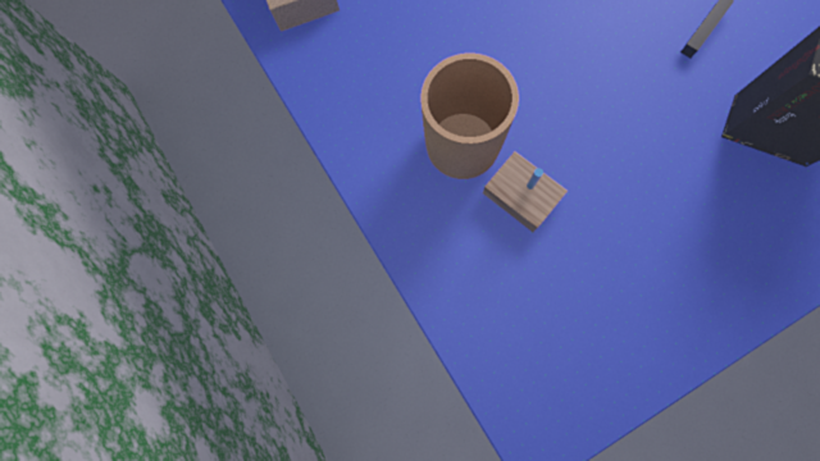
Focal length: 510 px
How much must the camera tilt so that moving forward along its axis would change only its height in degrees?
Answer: 12°
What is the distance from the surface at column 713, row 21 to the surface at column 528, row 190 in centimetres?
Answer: 25.8cm
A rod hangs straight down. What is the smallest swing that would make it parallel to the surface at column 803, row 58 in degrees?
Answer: 0°
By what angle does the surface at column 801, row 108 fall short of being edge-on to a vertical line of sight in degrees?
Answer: 0°
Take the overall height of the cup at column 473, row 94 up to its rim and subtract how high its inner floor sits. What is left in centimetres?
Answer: 10.0cm
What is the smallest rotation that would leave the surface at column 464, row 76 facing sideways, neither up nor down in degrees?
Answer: 1°
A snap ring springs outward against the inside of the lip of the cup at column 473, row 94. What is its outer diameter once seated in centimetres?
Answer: 6.8cm
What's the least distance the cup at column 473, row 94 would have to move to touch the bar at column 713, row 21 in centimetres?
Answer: 20.3cm
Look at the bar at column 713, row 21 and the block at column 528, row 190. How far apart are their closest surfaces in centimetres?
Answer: 19.7cm
